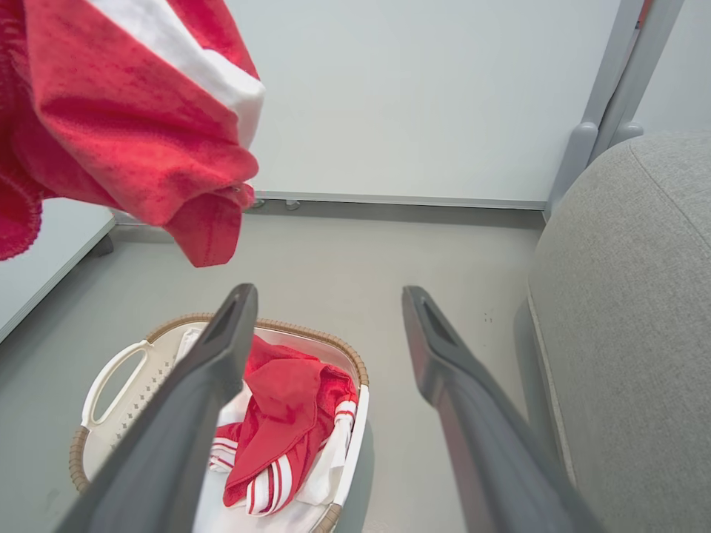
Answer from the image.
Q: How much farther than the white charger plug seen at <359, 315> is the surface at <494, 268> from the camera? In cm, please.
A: not in frame
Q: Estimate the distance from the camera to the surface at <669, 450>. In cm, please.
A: 24.4 centimeters
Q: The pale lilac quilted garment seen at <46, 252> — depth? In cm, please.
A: no pale lilac quilted garment in this image
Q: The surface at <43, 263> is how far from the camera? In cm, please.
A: 60.4 centimeters
